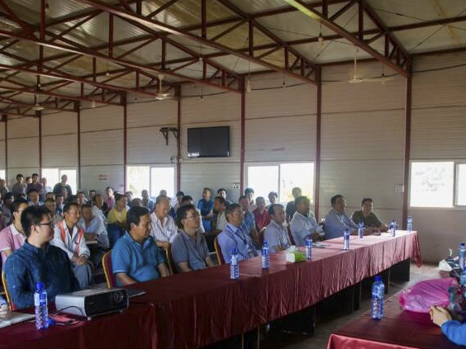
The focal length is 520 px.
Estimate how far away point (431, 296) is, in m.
2.859
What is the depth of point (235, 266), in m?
3.951
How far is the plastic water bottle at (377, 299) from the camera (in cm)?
279.5
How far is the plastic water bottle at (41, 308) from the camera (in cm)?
255.5
